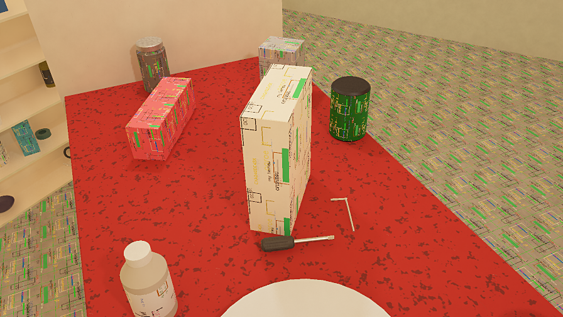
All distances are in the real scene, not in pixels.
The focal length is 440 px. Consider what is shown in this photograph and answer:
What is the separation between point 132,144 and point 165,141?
0.061 metres

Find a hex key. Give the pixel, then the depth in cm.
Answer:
[348,210], 71.9 cm

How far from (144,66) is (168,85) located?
0.115m

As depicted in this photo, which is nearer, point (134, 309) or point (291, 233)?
point (134, 309)

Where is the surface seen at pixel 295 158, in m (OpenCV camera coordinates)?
(0.020, 0.000, 0.638)

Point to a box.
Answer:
[278, 147]

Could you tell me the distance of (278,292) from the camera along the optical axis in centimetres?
58.3

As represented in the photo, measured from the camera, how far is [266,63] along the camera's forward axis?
961mm

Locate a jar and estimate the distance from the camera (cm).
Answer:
(152, 61), 99.1 cm

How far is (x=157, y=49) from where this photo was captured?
38.78 inches

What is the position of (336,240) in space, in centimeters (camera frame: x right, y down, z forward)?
(8.3, 12.4, 67.3)

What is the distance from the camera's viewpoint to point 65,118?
2039 millimetres

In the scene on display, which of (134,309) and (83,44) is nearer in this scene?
(134,309)

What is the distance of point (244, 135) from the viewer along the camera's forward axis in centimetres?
58.4

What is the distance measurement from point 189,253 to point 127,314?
12.1 cm

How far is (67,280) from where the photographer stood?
61.04 inches

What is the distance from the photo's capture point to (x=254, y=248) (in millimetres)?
664

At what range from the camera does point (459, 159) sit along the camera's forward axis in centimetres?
203.5

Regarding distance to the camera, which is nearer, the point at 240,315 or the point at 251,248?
the point at 240,315

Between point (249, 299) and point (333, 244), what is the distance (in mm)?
161

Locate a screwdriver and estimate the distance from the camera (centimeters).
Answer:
(287, 242), 65.0 centimeters
